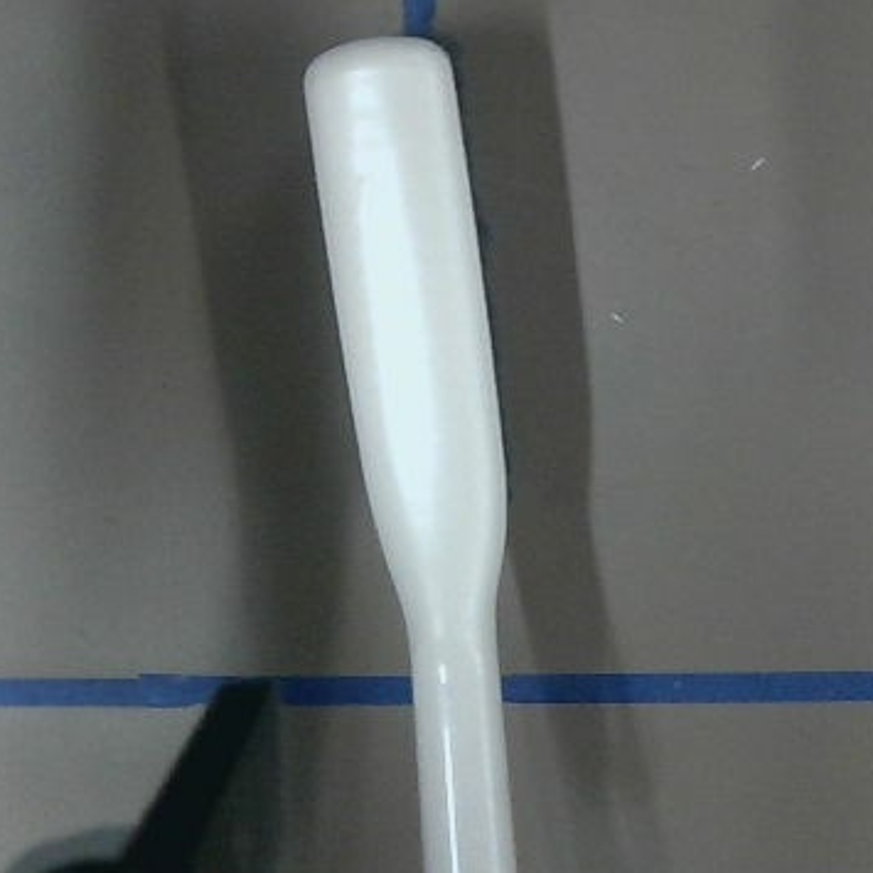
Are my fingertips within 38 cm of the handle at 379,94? yes
